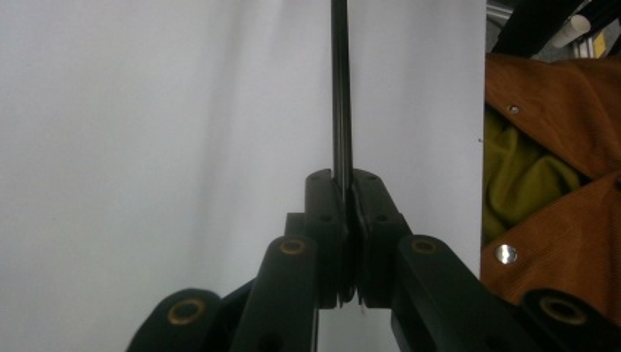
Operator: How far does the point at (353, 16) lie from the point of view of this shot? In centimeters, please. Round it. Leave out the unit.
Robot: 22
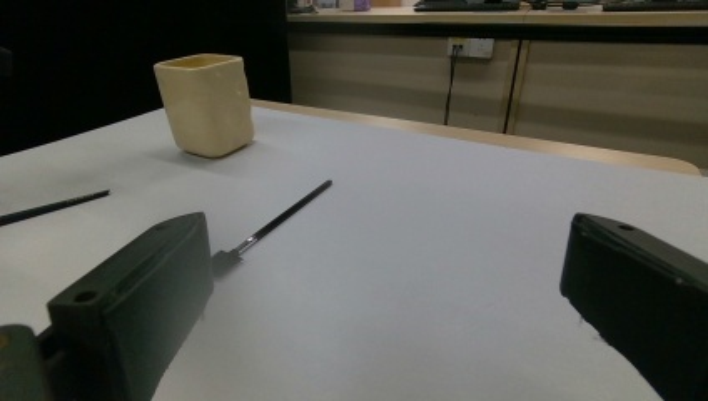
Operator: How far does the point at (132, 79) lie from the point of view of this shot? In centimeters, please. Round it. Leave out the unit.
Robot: 93
